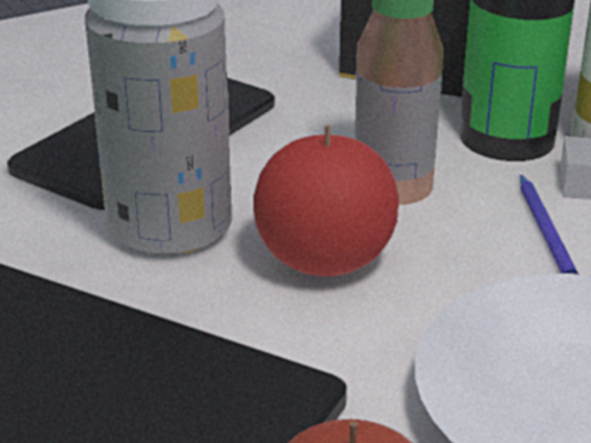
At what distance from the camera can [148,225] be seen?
55.2cm

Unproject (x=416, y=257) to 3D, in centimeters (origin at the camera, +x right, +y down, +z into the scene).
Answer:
(6.0, 1.8, 56.6)

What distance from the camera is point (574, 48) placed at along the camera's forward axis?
783 mm

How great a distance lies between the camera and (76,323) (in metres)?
0.503

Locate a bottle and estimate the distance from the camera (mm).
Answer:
(519, 40), 609 mm

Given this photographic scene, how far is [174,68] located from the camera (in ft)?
1.673

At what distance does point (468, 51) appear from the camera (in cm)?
64.0

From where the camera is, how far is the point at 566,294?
0.513 m

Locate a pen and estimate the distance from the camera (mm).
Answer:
[547, 227], 576 mm

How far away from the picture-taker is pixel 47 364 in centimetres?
48.0

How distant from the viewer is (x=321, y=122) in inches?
27.06
